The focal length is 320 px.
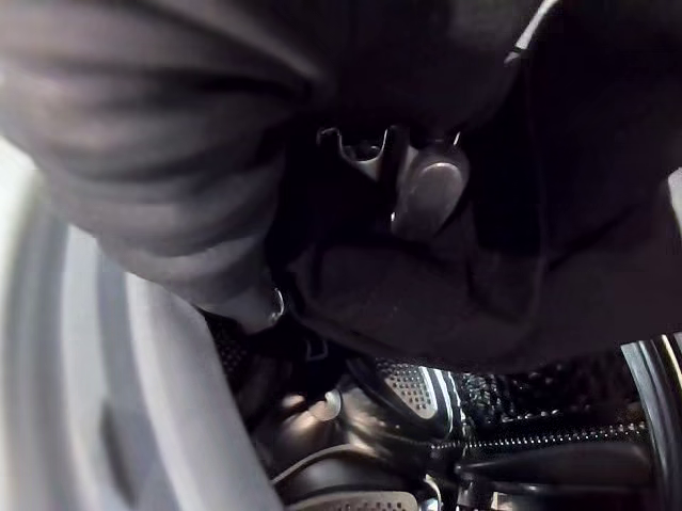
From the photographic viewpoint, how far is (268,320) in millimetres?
101

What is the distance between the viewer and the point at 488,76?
71mm

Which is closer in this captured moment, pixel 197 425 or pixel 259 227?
pixel 259 227

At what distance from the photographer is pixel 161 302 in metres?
0.113

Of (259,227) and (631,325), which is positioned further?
(631,325)

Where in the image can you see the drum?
(523, 398)

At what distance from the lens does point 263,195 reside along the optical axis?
0.209 ft

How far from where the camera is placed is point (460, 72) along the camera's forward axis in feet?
0.228

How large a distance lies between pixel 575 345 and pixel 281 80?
11.4 centimetres

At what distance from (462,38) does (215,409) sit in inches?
4.63

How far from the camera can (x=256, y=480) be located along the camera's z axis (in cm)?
9.8

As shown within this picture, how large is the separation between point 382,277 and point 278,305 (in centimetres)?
3.3

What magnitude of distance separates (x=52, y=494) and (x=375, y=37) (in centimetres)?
12.8

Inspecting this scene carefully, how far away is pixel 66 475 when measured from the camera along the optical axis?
0.258 feet

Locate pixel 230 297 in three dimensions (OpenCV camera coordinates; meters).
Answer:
(-0.029, 0.011, 0.084)

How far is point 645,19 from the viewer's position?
0.089 meters

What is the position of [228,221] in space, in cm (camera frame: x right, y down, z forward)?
(-2.1, -0.6, 6.1)
